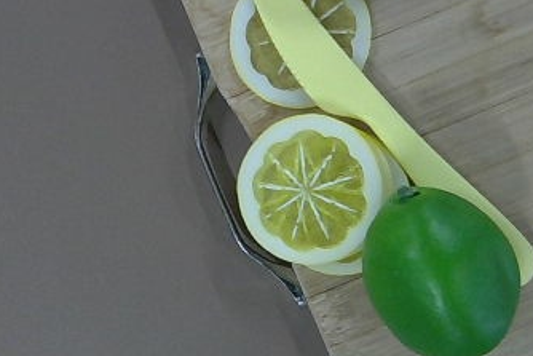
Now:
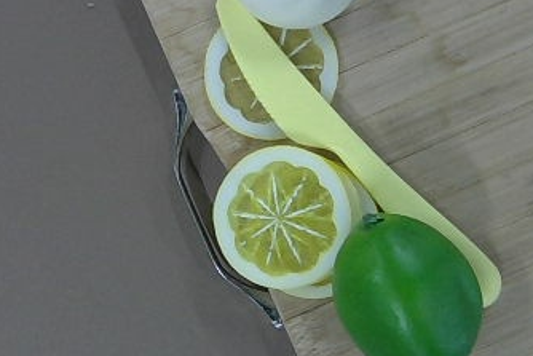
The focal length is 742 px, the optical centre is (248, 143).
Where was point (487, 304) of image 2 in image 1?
[524, 283]
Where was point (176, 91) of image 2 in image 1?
[199, 55]
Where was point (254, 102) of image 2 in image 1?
[282, 68]
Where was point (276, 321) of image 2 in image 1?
[299, 298]
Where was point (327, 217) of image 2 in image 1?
[357, 191]
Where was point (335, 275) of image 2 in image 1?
[366, 250]
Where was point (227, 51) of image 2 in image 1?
[254, 14]
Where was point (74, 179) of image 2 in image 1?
[89, 146]
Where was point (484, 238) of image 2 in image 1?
[519, 215]
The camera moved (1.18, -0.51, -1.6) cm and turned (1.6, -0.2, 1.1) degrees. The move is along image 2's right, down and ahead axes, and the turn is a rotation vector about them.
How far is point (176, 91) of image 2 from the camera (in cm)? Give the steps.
In image 1: (199, 55)
Lens distortion: small
Corrected for the turn = (199, 55) rotated by (-1.6, 0.2, -1.1) degrees = (200, 77)
Shift in x = 200 - 176 = 24 px
Pixels from centre = 200 - 248 = -48 px
Depth = (focal length × move right - pixels from centre × move ahead) / shift = (742 × 1.18 - (-48) × (-1.6)) / 24 = (875.56 - 76.8) / 24 = 798.76 / 24 = 33.3 cm
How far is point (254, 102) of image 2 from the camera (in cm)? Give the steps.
In image 1: (282, 68)
Lens distortion: small
Corrected for the turn = (282, 68) rotated by (-1.6, 0.2, -1.1) degrees = (283, 88)
Shift in x = 283 - 254 = 29 px
Pixels from centre = 283 - 248 = 35 px
Depth = (focal length × move right - pixels from centre × move ahead) / shift = (742 × 1.18 - 35 × (-1.6)) / 29 = (875.56 - (-56)) / 29 = 931.56 / 29 = 32.1 cm
